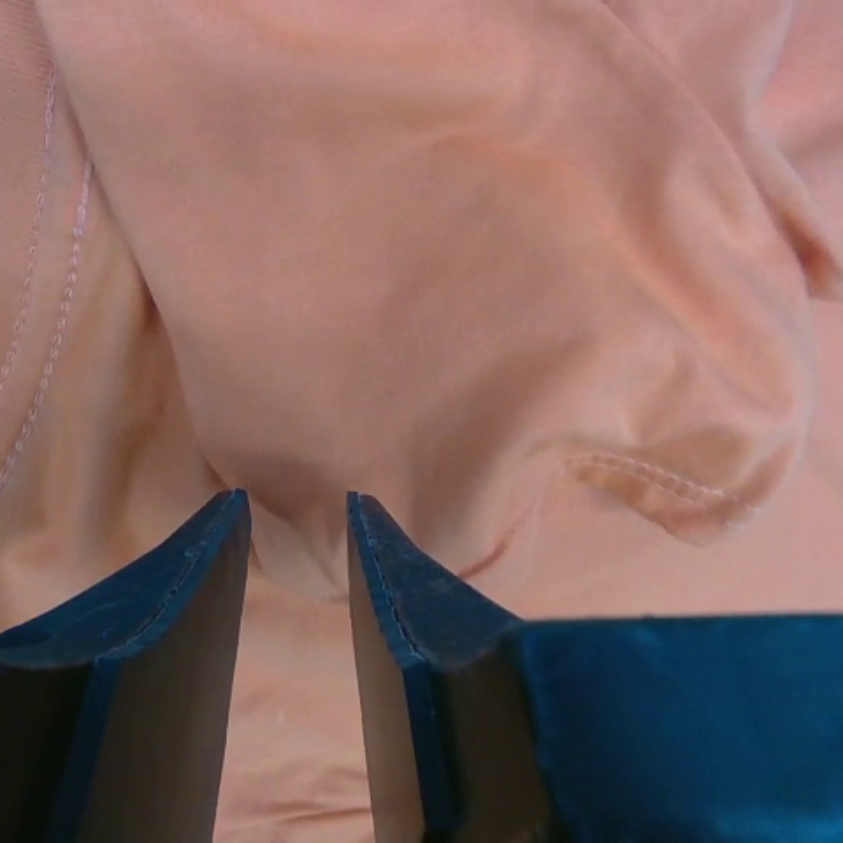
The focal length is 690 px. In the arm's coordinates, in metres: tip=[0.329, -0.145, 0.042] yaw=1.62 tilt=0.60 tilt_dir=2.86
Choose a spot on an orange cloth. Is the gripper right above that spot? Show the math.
Orange cloth: at (506, 271)
Going straight down, the gripper lands at: (284, 479)
Error right in the image ≈ 0.048 m
Error up in the image ≈ 0.049 m
Image right, in the arm's axes = (cos(yaw), sin(yaw)) = (cos(1.62), sin(1.62)) = (-0.049, 0.999)
Image up, in the arm's axes = (-sin(yaw), cos(yaw)) = (-0.999, -0.049)
Move = error right × image right + error up × image up = 0.048 × (-0.049, 0.999) + 0.049 × (-0.999, -0.049) = (-0.051, 0.046) m
Goal = tip + move = (0.329, -0.145) + (-0.051, 0.046) = (0.278, -0.099) m
Length of the move = √((-0.051)² + 0.046²) = 0.069 m
Lined up (within 0.02 m)? 0.069 ≥ 0.02, so no
